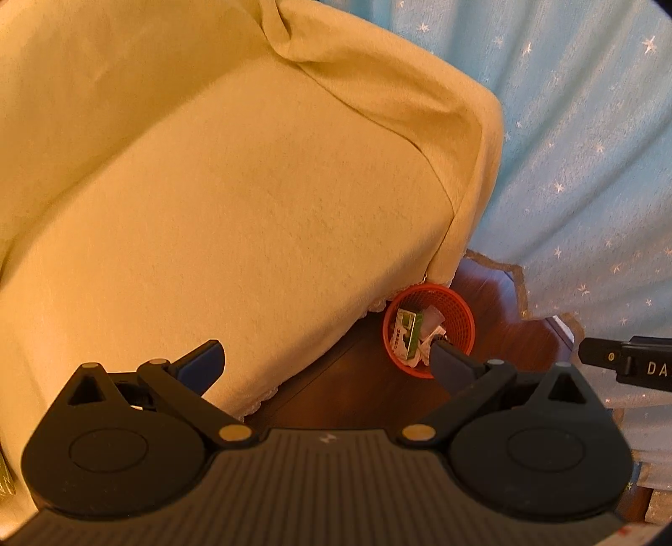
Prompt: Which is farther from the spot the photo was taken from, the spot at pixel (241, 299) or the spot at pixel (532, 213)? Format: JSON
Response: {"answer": "spot at pixel (532, 213)"}

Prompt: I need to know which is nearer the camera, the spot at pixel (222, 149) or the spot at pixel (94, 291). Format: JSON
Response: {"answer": "spot at pixel (94, 291)"}

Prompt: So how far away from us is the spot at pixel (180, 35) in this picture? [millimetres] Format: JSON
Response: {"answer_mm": 427}

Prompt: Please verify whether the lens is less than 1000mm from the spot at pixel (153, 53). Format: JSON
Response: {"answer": true}

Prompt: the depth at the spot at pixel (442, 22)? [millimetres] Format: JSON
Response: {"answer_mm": 401}

